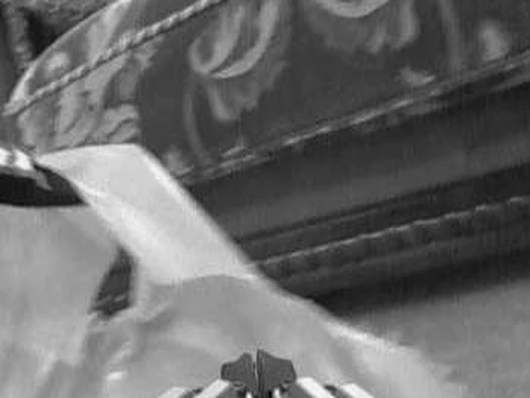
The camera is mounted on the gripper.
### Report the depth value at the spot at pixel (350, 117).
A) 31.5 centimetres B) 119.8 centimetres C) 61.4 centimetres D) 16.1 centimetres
C

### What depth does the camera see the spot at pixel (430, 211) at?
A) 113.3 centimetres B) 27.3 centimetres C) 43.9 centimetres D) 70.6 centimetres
D

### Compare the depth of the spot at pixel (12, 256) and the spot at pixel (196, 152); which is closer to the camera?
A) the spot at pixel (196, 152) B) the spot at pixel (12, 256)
B

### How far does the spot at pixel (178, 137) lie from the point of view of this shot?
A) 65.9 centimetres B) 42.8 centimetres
A

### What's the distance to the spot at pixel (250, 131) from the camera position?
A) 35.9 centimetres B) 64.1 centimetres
B

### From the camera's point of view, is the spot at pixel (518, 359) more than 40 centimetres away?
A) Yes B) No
A

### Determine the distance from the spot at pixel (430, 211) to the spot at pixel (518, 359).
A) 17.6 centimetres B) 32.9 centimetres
A

